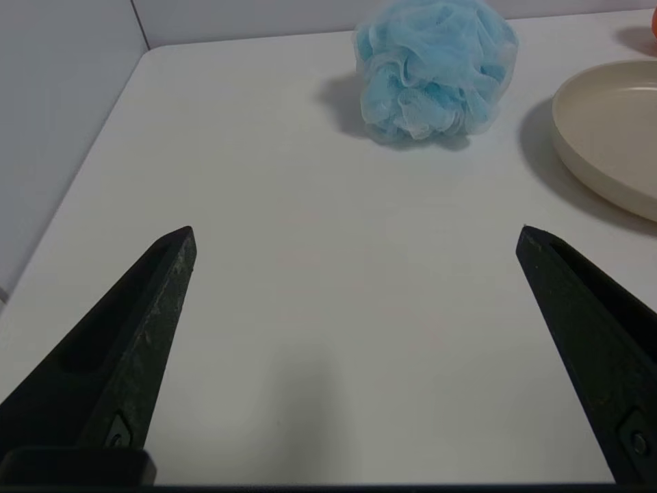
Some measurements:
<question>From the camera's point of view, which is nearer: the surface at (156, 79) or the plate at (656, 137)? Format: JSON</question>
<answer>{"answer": "plate at (656, 137)"}</answer>
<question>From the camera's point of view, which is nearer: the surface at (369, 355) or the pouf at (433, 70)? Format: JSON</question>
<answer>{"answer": "surface at (369, 355)"}</answer>
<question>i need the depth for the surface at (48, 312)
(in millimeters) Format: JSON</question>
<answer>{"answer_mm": 304}</answer>
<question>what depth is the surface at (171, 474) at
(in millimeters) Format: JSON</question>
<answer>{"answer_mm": 231}</answer>
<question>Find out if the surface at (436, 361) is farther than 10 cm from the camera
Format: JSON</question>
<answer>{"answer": true}</answer>
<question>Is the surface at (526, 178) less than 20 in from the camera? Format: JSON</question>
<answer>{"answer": true}</answer>
